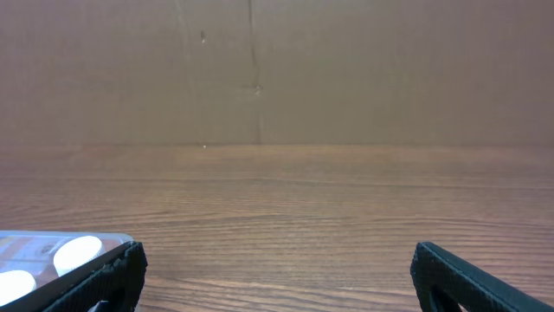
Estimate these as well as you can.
- range to the white cap at column 80, row 250 from gripper tips (meters): 0.180
